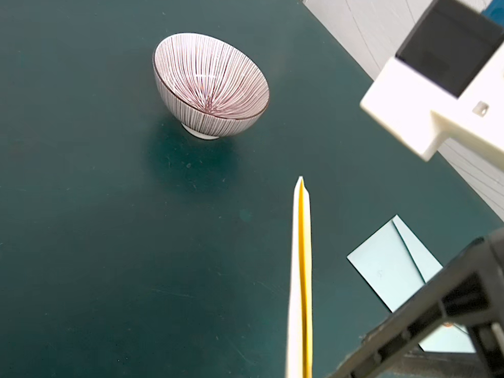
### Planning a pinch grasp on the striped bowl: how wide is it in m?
roughly 0.114m

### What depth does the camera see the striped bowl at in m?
roughly 0.376m

